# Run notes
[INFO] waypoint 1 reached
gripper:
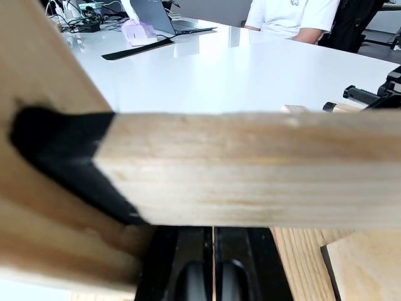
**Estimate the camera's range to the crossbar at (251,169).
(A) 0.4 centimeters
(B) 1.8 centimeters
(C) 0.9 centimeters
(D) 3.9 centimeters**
(D) 3.9 centimeters

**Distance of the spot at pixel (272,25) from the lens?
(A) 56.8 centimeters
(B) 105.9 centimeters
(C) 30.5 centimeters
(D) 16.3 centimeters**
(B) 105.9 centimeters

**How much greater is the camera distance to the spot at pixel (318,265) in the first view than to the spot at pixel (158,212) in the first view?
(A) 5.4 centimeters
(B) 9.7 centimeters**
(B) 9.7 centimeters

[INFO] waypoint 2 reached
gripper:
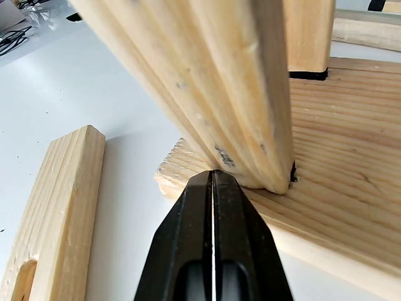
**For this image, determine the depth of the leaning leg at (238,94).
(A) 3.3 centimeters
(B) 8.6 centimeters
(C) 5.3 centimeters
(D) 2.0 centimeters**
(C) 5.3 centimeters

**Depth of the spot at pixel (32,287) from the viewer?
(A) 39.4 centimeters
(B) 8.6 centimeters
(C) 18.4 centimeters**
(B) 8.6 centimeters

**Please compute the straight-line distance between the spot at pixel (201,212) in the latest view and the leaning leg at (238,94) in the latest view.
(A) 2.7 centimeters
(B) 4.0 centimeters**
(B) 4.0 centimeters

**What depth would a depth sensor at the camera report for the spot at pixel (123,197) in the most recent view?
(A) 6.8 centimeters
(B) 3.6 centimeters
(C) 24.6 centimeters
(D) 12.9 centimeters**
(D) 12.9 centimeters

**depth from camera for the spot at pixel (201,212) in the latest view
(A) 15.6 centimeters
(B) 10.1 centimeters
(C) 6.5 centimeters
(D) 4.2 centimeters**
(C) 6.5 centimeters

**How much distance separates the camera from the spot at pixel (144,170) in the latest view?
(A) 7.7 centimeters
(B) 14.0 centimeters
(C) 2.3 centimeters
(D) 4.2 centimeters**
(B) 14.0 centimeters

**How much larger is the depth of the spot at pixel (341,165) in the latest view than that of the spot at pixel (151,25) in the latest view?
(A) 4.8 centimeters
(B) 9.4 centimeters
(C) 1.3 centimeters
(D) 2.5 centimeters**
(A) 4.8 centimeters

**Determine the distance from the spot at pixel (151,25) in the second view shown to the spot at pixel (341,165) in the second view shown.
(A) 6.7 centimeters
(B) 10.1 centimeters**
(B) 10.1 centimeters

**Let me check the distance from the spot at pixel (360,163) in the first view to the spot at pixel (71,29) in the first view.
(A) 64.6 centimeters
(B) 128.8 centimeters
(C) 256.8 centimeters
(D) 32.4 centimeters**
(B) 128.8 centimeters

